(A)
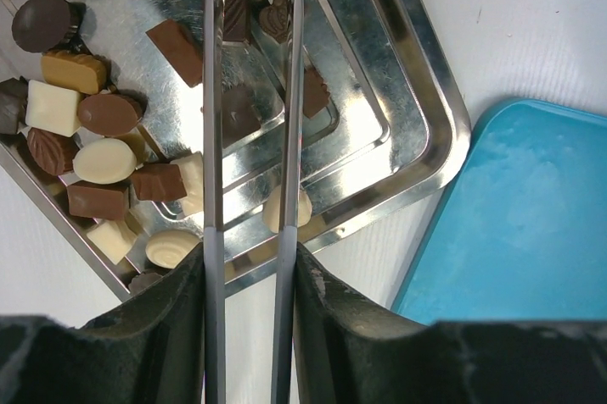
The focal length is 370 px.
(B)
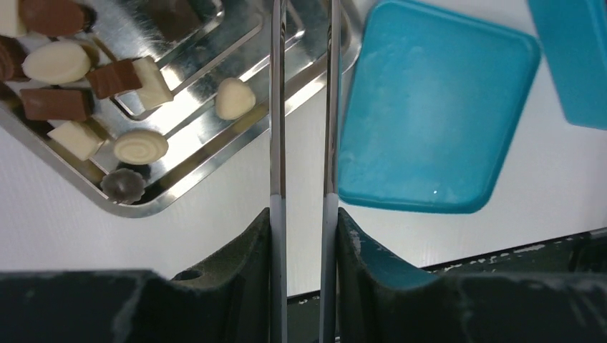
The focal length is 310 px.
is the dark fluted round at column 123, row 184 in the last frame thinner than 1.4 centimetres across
no

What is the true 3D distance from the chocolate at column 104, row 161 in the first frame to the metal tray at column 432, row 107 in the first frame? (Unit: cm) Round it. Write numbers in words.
twenty centimetres

